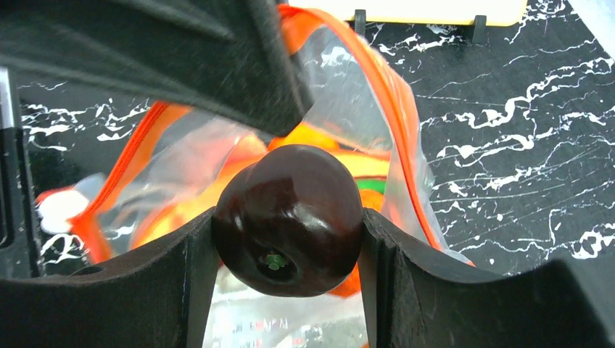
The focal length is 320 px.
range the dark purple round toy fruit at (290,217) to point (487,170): 31.8cm
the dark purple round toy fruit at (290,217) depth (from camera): 10.9cm
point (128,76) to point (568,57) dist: 52.2cm
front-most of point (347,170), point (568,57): point (347,170)
